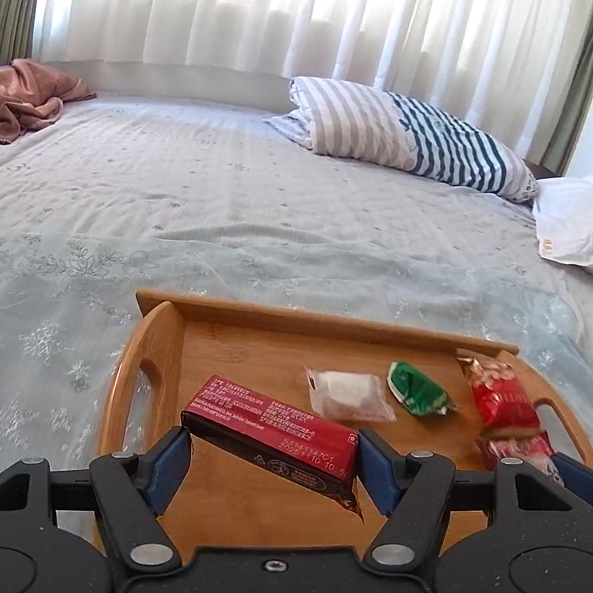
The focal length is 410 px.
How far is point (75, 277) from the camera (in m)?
0.328
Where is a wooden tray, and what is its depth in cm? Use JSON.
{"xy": [233, 330], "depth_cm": 32.6}
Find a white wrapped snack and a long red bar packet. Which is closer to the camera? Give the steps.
White wrapped snack: at (345, 394), depth ≈ 27.4 cm
Long red bar packet: at (272, 428), depth ≈ 14.5 cm
Comparison: 14.5 < 27.4
Closer: long red bar packet
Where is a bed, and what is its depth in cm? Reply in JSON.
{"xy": [57, 219], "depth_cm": 43.2}
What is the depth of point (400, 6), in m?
1.099
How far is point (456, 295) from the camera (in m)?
0.471
